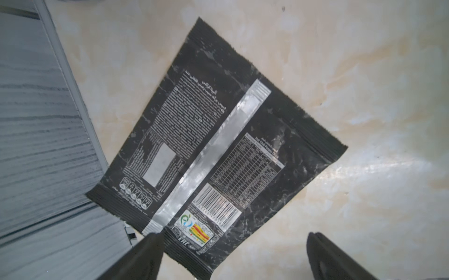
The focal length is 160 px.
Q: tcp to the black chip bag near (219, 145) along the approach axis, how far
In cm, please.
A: 6.9 centimeters
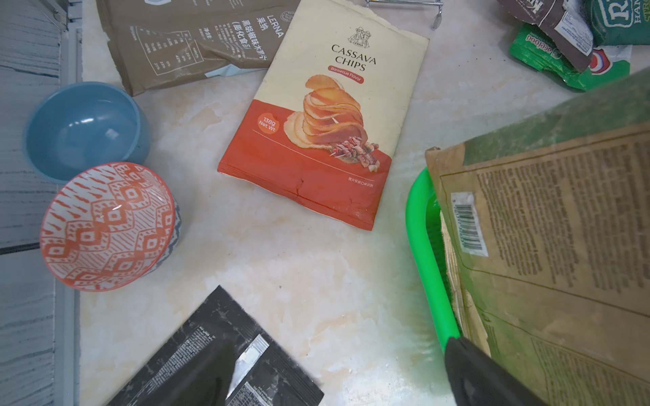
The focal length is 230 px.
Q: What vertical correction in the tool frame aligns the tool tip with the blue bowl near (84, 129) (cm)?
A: Up 5.1 centimeters
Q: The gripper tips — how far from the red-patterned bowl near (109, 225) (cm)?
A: 27.8 centimeters
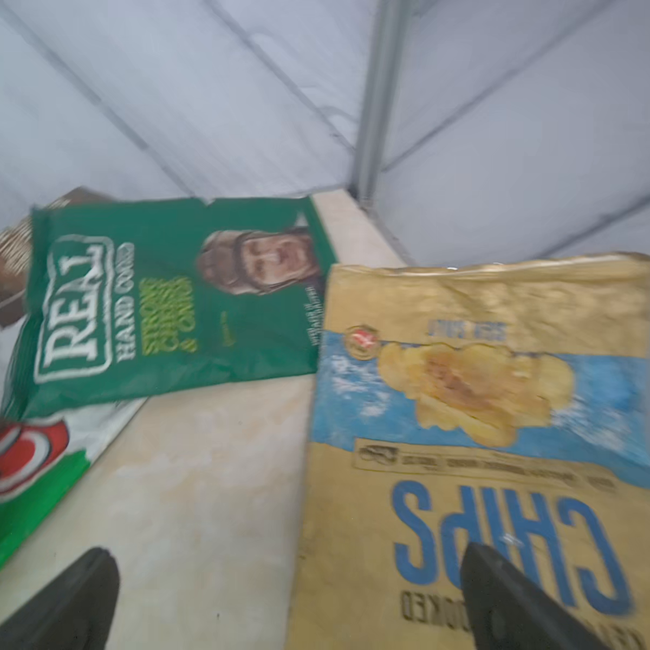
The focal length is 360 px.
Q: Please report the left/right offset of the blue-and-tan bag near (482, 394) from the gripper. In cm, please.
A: Right 12.6 centimeters
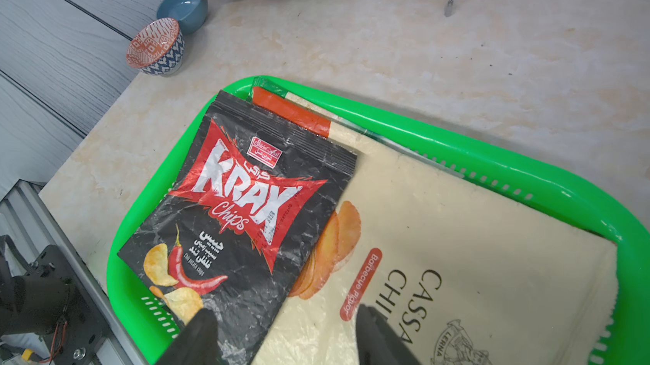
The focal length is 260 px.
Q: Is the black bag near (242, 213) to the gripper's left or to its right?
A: Left
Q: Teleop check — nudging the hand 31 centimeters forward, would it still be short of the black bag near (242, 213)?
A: No
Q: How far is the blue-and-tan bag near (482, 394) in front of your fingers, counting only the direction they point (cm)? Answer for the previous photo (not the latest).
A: 14.3 centimeters
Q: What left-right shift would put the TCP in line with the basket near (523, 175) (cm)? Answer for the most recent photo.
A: Right 16.3 centimeters
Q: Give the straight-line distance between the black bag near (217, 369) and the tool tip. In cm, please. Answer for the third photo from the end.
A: 4.3 centimeters
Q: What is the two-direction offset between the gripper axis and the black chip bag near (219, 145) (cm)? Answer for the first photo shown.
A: Left 1.0 centimeters, up 2.4 centimeters
